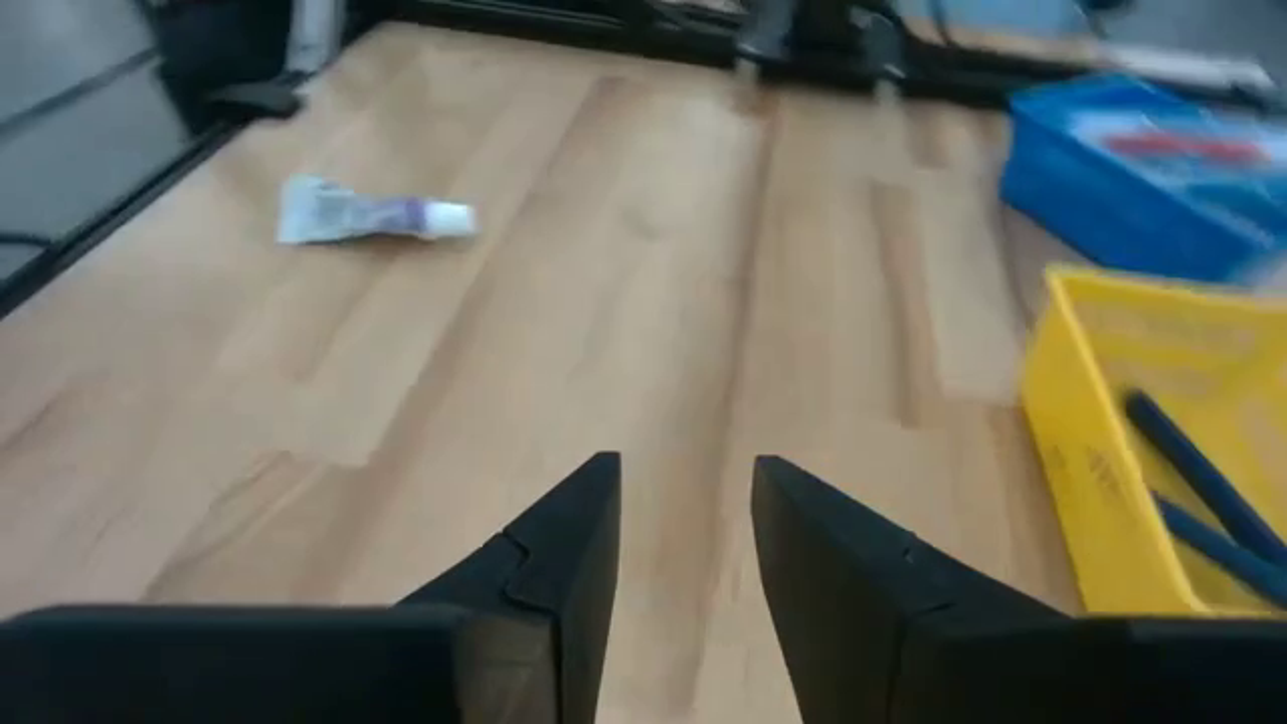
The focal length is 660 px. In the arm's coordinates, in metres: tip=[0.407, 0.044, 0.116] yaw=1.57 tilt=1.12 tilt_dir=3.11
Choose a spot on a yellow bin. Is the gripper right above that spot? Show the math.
Yellow bin: pixel (1181, 342)
Going straight down, the gripper lands at: (651, 709)
Offset right in the image ≈ 0.233 m
Offset up in the image ≈ 0.141 m
Image right, in the arm's axes = (cos(yaw), sin(yaw)) = (cos(1.57), sin(1.57)) = (0.001, 1.000)
Image up, in the arm's axes = (-sin(yaw), cos(yaw)) = (-1.000, 0.001)
Move = offset right · image right + offset up · image up = 0.233 · (0.001, 1.000) + 0.141 · (-1.000, 0.001) = (-0.141, 0.233) m
Goal = tip + move = (0.407, 0.044) + (-0.141, 0.233) = (0.266, 0.277) m
Length of the move = √((-0.141)² + 0.233²) = 0.272 m
Lined up (within 0.02 m)? 0.272 ≥ 0.02, so no
